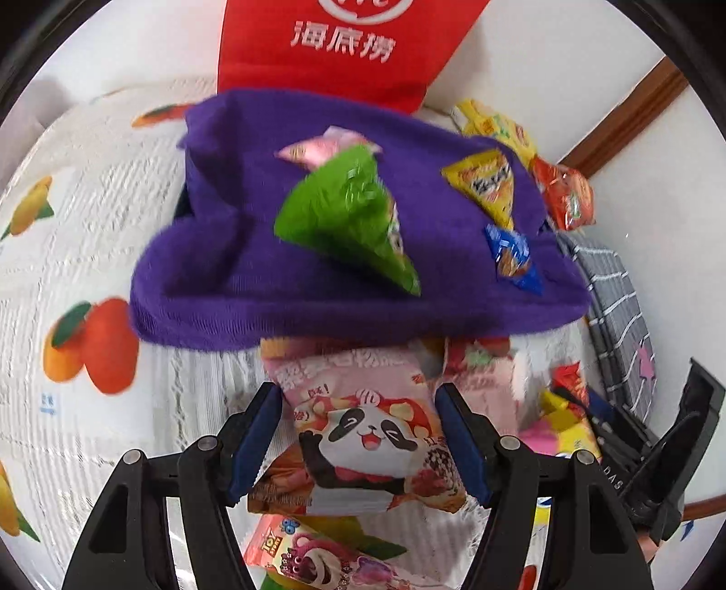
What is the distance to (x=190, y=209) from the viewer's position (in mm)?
120

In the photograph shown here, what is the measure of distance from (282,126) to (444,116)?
294 millimetres

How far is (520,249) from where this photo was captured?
0.220m

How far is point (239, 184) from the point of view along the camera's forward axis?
0.543 ft

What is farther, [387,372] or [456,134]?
[456,134]

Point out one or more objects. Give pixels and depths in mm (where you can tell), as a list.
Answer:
- Toy Story packet [309,555]
- green packet [350,223]: 133 mm
- pink panda packet [368,432]: 94 mm

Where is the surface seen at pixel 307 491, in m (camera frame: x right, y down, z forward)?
(-0.019, 0.068, 0.079)

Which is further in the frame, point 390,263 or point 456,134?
point 456,134

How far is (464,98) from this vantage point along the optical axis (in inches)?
14.14

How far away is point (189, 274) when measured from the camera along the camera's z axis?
0.107 m

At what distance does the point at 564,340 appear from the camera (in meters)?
0.229

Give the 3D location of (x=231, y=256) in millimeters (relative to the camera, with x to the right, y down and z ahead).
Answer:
(-71, -22, 139)

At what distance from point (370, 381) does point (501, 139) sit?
0.369m

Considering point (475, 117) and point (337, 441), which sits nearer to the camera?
point (337, 441)

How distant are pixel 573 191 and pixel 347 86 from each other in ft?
1.156

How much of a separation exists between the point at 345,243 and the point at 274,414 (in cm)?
8.9

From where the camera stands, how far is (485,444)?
7.1 cm

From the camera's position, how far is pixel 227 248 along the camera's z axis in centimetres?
13.3
